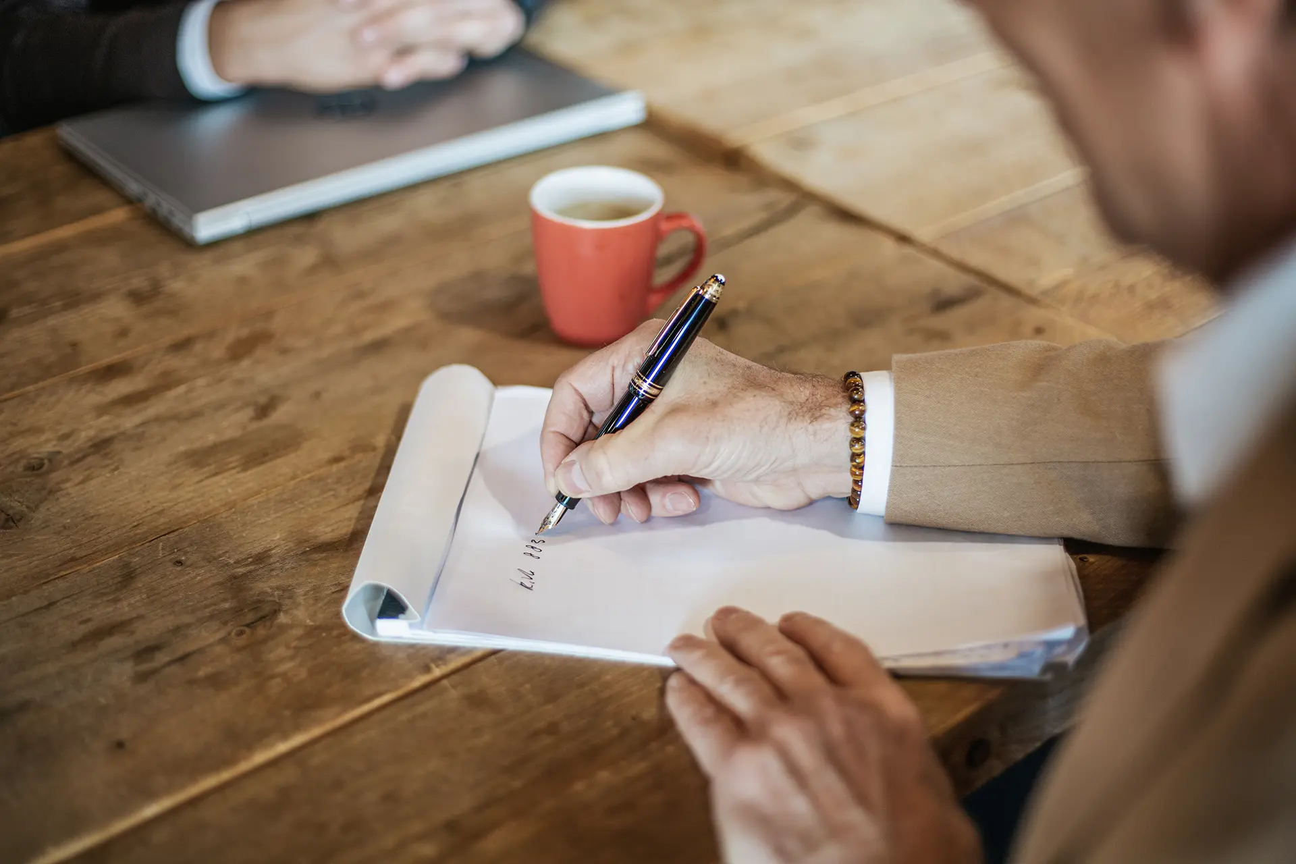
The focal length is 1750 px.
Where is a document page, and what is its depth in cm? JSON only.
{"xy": [721, 569], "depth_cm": 76.8}
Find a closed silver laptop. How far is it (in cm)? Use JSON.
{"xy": [333, 143], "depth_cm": 107.4}
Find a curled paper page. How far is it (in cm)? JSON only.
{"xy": [420, 497], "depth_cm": 78.4}
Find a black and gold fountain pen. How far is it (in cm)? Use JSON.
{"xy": [653, 372], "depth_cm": 78.9}
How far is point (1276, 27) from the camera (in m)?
0.603
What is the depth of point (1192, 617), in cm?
59.2
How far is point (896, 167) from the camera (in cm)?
111.6
